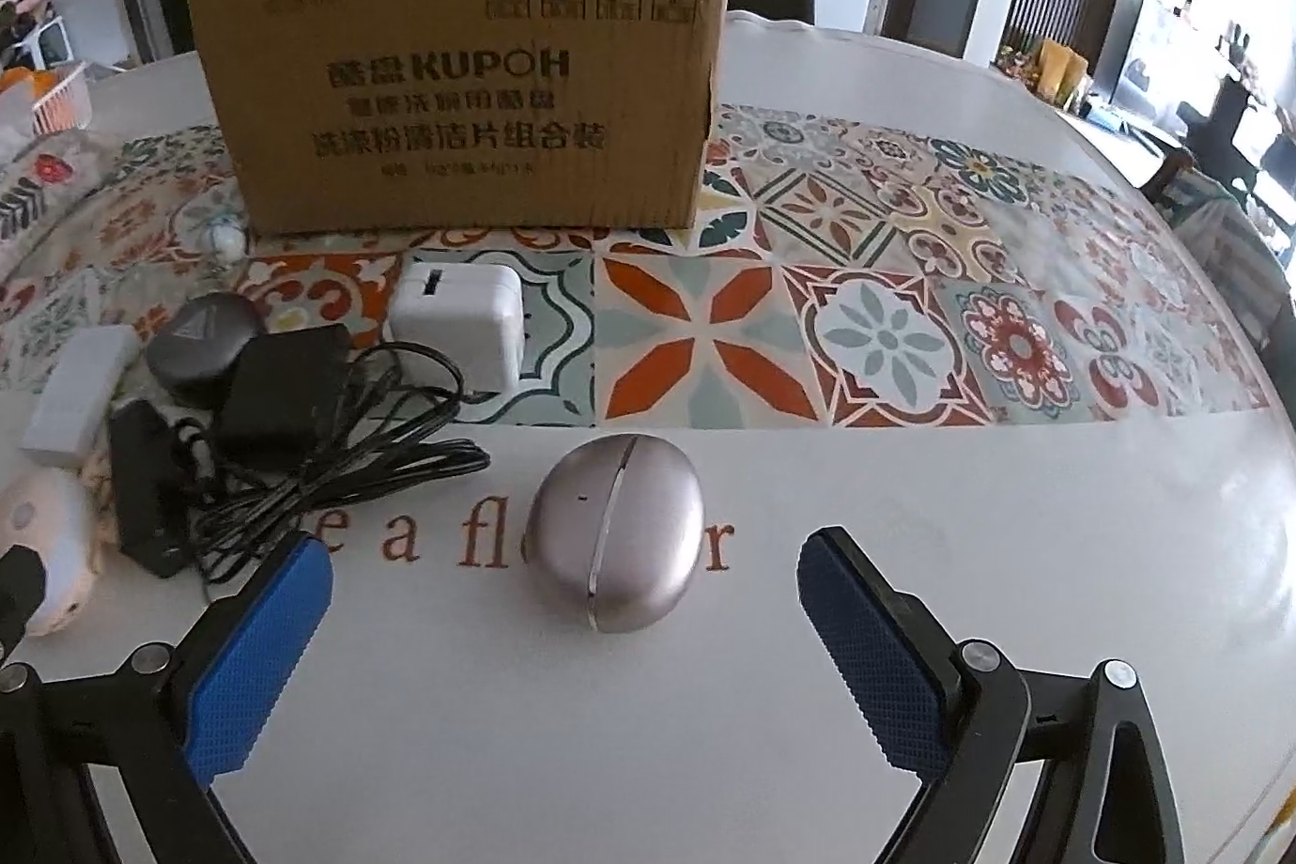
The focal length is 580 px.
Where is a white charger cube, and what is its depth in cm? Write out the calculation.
Pixel: (458, 325)
Opposite edges: (386, 318), (524, 334)
Size in the image = sqrt((524 - 386)^2 + (334 - 318)^2) = 139 px
Actual size: about 4.8 cm
Depth = focal length * actual size / size in the image = 580 * 4.8 / 139 = 20.0 cm
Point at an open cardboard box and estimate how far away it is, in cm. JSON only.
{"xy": [461, 100], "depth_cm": 22.3}
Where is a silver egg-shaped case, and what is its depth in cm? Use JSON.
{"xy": [618, 546], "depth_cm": 15.3}
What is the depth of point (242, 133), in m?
0.229
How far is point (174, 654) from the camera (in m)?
0.064
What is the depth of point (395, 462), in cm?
17.6
